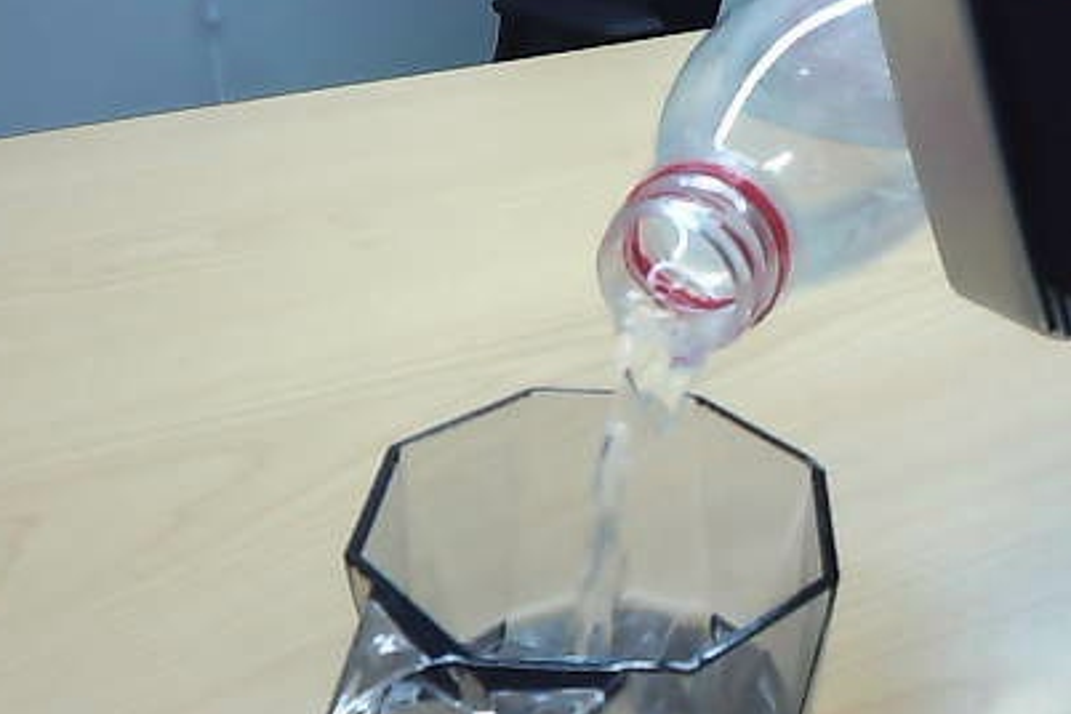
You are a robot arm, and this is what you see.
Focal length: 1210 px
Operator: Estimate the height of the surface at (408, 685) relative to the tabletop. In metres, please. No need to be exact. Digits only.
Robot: 0.10
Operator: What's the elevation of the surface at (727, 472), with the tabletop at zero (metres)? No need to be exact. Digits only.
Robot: 0.09
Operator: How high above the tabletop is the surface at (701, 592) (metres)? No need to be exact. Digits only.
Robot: 0.06
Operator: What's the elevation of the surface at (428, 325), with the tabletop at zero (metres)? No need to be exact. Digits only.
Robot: 0.00
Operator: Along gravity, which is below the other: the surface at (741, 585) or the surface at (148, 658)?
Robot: surface at (148, 658)
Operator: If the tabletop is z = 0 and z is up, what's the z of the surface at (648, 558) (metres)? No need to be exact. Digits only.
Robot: 0.07
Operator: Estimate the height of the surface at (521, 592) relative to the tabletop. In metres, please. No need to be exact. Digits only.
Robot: 0.06
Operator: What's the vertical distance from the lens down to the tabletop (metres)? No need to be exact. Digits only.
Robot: 0.22
